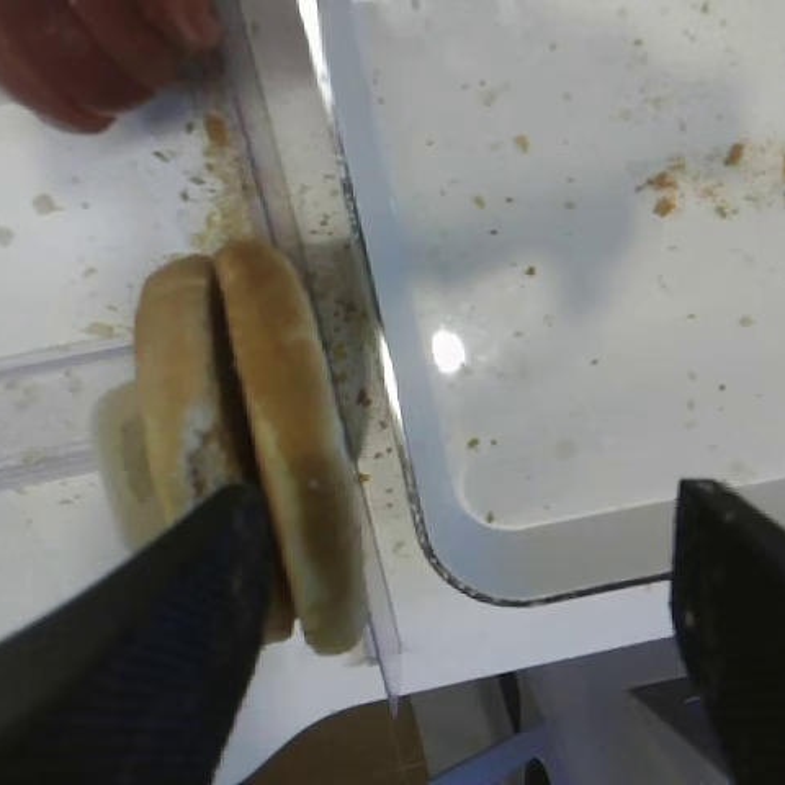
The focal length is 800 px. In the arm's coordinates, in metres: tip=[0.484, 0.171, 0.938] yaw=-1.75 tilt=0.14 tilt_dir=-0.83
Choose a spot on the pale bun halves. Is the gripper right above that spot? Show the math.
Pale bun halves: at (259, 432)
Going straight down, the gripper lands at: (432, 353)
Offset right in the picture ≈ -0.034 m
Offset up in the picture ≈ 0.010 m (measured parallel to the ground, though from here the point appears below the landing spot)
Picture right, in the arm's axes = (cos(yaw), sin(yaw)) = (cos(-1.75), sin(-1.75)) = (-0.178, -0.984)
Picture up, in the arm's axes = (-sin(yaw), cos(yaw)) = (0.984, -0.178)
Move = offset right * picture right + offset up * picture up = -0.034 * (-0.178, -0.984) + 0.010 * (0.984, -0.178) = (0.016, 0.032) m
Goal = tip + move = (0.484, 0.171) + (0.016, 0.032) = (0.500, 0.203) m
Length of the move = sqrt(0.016^2 + 0.032^2) = 0.036 m
Lined up (within 0.02 m)? 0.036 >= 0.02, so no
